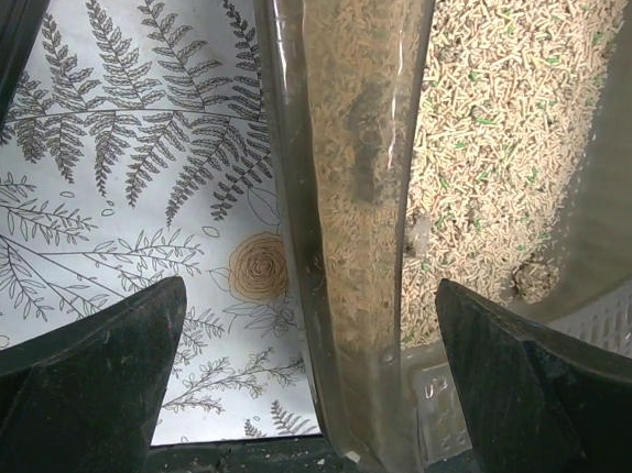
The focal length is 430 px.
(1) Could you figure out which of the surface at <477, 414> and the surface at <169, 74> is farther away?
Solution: The surface at <169, 74>.
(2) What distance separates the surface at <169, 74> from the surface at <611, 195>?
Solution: 0.322 m or so.
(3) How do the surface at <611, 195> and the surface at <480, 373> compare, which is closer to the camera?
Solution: That's the surface at <480, 373>.
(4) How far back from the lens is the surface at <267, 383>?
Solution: Looks like 0.256 m.
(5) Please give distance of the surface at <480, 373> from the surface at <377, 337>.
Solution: Somewhere around 0.051 m.
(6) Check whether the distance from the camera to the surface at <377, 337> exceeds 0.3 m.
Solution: No.
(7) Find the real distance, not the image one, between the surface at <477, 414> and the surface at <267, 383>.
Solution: I get 0.166 m.
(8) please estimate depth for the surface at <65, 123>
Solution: I'd say 0.167 m.
